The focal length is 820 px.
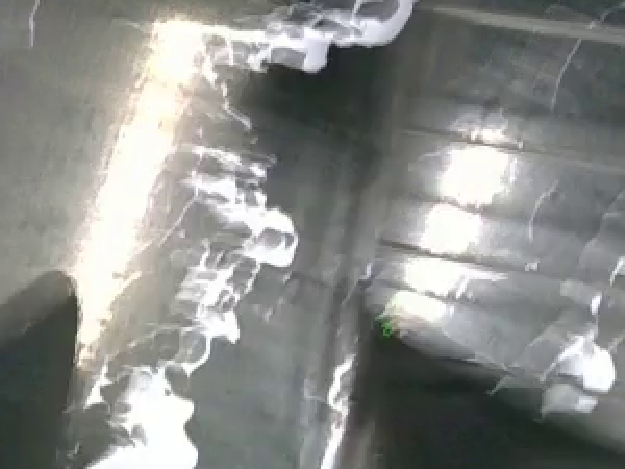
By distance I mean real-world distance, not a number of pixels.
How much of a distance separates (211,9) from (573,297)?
12.8 centimetres

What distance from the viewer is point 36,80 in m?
0.221

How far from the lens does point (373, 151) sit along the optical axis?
225 millimetres

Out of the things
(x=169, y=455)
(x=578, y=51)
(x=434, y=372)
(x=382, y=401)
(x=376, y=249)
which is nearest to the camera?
(x=434, y=372)

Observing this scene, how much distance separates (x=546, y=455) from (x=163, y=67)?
17.0cm

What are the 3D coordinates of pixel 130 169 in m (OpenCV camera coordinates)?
(-0.053, -0.019, 0.229)

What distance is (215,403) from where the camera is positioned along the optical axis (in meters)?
0.253

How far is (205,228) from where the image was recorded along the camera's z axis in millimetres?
234

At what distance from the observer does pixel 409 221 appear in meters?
0.231

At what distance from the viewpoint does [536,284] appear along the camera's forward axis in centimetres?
23.6

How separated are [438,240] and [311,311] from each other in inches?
1.66

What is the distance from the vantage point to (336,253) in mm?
235

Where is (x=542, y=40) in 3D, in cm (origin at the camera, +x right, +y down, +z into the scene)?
(5.9, -5.0, 21.3)

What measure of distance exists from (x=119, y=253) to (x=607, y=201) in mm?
137

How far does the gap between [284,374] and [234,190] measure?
0.194 ft

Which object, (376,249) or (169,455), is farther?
(169,455)

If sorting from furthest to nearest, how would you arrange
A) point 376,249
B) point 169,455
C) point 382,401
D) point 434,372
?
point 169,455
point 376,249
point 382,401
point 434,372

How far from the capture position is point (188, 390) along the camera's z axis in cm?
25.2

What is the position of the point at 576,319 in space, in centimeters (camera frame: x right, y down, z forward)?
(7.3, 2.4, 23.9)

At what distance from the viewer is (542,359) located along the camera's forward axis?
0.798ft

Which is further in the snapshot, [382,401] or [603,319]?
[603,319]

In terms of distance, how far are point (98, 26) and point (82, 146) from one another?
0.115 ft

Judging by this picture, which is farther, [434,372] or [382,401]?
[382,401]
